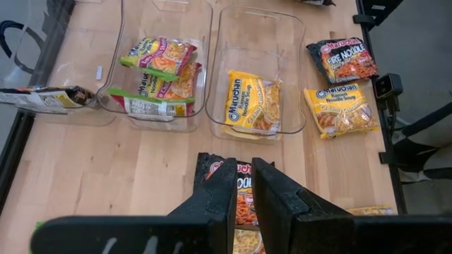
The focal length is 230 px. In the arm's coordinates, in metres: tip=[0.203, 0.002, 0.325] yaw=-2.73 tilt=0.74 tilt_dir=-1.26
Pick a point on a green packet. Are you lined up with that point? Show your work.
Green packet: pixel (140, 106)
Where the gripper would land, going straight down: (216, 209)
Error right in the picture ≈ -0.123 m
Error up in the picture ≈ 0.136 m
Picture right, in the arm's axes = (cos(yaw), sin(yaw)) = (cos(-2.73), sin(-2.73)) = (-0.916, -0.400)
Picture up, in the arm's axes = (-sin(yaw), cos(yaw)) = (0.400, -0.916)
Move = error right · picture right + error up · picture up = -0.123 · (-0.916, -0.400) + 0.136 · (0.400, -0.916) = (0.167, -0.075) m
New position = tip + move = (0.203, 0.002) + (0.167, -0.075) = (0.370, -0.073) m
Length of the move = √(0.167² + (-0.075)²) = 0.183 m
Lined up (within 0.02 m)? 0.183 ≥ 0.02, so no
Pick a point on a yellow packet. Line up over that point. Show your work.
Yellow packet: pixel (340, 108)
Where the gripper would land, going straight down: (216, 209)
Error right in the picture ≈ 0.250 m
Error up in the picture ≈ 0.198 m
Picture right, in the arm's axes = (cos(yaw), sin(yaw)) = (cos(-2.73), sin(-2.73)) = (-0.916, -0.400)
Picture up, in the arm's axes = (-sin(yaw), cos(yaw)) = (0.400, -0.916)
Move = error right · picture right + error up · picture up = 0.250 · (-0.916, -0.400) + 0.198 · (0.400, -0.916) = (-0.150, -0.281) m
New position = tip + move = (0.203, 0.002) + (-0.150, -0.281) = (0.053, -0.279) m
Length of the move = √((-0.150)² + (-0.281)²) = 0.319 m
Lined up before moving (within 0.02 m)? 0.319 ≥ 0.02, so no
